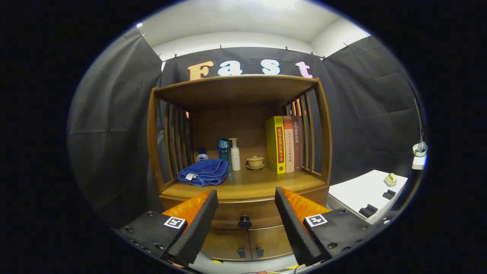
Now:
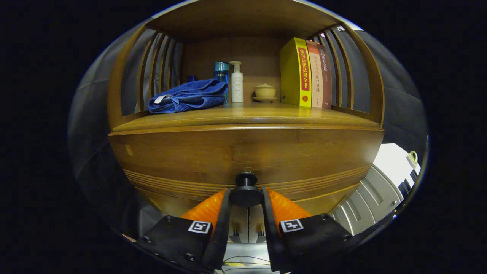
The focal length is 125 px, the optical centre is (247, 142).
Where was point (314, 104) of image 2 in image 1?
[287, 171]
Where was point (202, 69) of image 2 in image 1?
[208, 139]
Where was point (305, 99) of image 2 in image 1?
[281, 169]
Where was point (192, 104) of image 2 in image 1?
[212, 182]
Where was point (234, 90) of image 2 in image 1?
[234, 161]
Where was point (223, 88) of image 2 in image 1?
[227, 167]
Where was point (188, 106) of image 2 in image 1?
[209, 183]
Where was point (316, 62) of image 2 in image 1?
[289, 138]
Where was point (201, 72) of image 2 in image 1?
[207, 142]
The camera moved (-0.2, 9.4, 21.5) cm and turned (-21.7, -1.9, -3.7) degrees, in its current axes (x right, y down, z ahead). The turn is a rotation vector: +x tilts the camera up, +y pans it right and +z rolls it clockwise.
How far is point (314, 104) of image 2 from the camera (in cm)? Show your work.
Match in image 1: (287, 171)
Lens distortion: too large to triangulate
Depth by eye ≈ 33.7 cm
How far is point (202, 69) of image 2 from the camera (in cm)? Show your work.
Match in image 1: (208, 139)
Lens distortion: too large to triangulate
Depth by eye ≈ 44.5 cm
